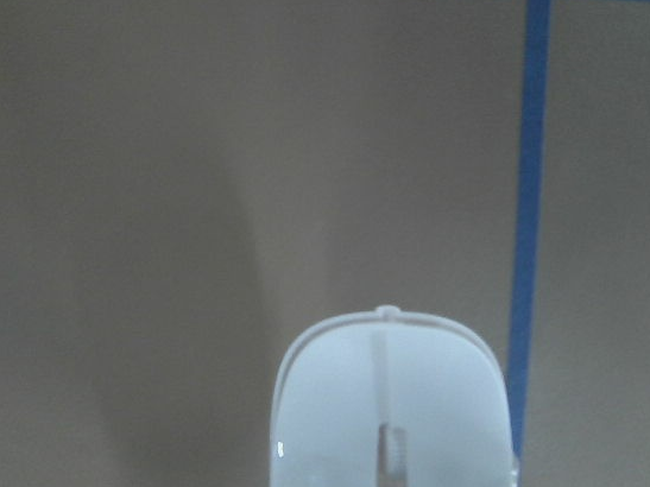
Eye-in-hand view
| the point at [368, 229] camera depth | 8.0 in |
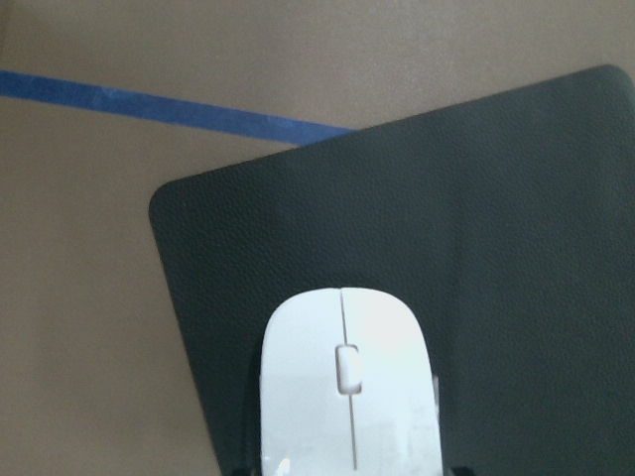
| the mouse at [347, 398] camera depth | 5.6 in |
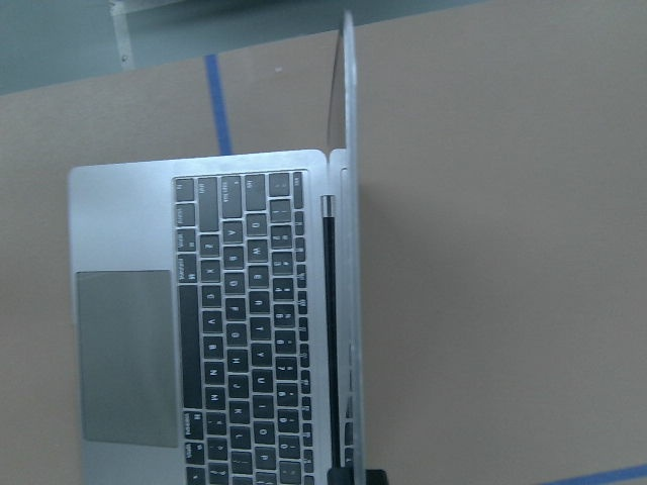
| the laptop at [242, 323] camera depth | 14.2 in |
